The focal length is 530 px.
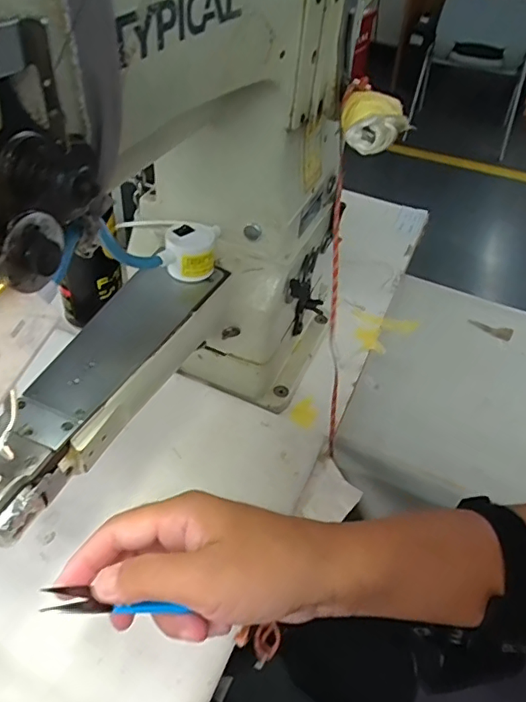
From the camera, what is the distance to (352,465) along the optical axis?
76.7 centimetres

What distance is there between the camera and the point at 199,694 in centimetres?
32.7

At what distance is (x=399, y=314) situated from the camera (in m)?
0.941

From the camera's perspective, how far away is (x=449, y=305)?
37.54 inches

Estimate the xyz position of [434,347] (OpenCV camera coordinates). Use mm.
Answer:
(294, -6, 908)

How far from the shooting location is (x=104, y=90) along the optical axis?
7.76 inches

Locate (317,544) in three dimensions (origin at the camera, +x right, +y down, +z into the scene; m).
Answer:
(0.029, 0.102, 0.279)

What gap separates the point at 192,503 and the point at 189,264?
0.572ft

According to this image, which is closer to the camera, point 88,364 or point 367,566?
point 367,566

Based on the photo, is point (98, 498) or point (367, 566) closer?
point (367, 566)

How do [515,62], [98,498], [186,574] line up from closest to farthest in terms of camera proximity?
[186,574] < [98,498] < [515,62]

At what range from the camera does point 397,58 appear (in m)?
2.460

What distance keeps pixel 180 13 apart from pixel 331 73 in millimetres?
162

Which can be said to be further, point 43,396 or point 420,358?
point 420,358

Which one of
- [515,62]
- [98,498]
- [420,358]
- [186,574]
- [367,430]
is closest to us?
[186,574]

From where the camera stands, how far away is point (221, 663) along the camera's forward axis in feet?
1.113

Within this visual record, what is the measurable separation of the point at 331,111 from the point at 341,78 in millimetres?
22

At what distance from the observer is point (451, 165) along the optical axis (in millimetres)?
2652

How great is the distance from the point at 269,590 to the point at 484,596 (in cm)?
13.3

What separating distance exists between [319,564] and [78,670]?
0.596 ft

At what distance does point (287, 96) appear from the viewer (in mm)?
336

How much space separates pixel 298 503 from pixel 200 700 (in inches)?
6.37

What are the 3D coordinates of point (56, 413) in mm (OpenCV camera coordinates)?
(-119, 36, 304)
